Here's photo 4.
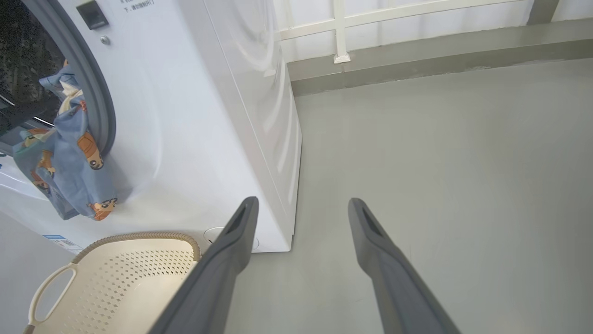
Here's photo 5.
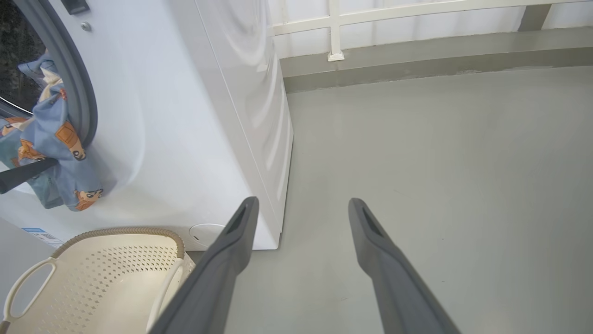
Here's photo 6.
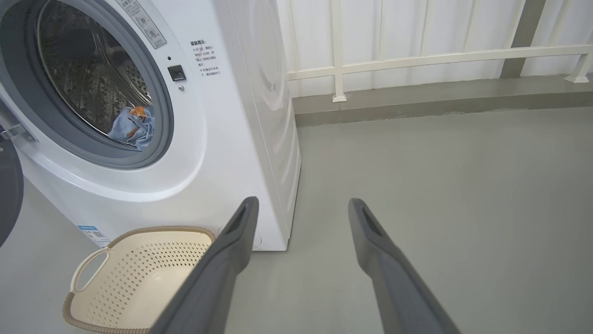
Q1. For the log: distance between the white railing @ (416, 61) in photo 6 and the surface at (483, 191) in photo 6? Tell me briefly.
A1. Roughly 63.0 centimetres in a straight line.

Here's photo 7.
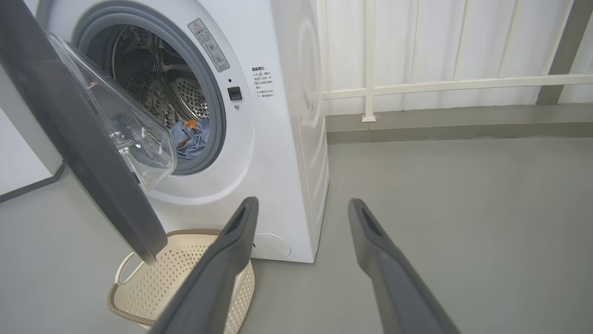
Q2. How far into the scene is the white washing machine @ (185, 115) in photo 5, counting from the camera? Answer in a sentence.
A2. Its depth is about 23.8 centimetres.

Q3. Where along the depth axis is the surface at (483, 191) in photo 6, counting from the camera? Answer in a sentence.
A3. The camera is 59.5 centimetres from the surface at (483, 191) in photo 6.

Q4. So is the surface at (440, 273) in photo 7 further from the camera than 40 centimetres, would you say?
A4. yes

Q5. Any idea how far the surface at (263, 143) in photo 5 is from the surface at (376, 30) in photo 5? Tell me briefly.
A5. Roughly 82.7 centimetres in a straight line.

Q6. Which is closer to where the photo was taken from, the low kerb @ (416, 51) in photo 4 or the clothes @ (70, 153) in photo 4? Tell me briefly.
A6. Going with the clothes.

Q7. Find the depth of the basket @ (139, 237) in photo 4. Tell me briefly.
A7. Estimated at 41.0 centimetres.

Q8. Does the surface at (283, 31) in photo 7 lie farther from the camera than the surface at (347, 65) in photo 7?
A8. no

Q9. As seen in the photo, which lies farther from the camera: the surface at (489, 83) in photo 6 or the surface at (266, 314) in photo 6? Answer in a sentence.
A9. I think the surface at (489, 83) in photo 6.

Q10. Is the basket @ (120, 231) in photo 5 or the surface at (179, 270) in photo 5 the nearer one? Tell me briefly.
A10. The surface at (179, 270) in photo 5, it seems.

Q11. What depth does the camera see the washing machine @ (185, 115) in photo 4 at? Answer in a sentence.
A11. I'd say 24.3 centimetres.

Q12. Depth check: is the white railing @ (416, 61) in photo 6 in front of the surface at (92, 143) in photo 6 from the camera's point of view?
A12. no

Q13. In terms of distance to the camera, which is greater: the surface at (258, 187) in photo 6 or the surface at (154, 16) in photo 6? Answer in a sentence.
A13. It's the surface at (258, 187) in photo 6.

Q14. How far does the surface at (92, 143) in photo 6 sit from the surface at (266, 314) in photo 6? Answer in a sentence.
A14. I'd say 49.8 centimetres.

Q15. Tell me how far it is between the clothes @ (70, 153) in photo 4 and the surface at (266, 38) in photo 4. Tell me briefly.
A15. roughly 34.8 centimetres

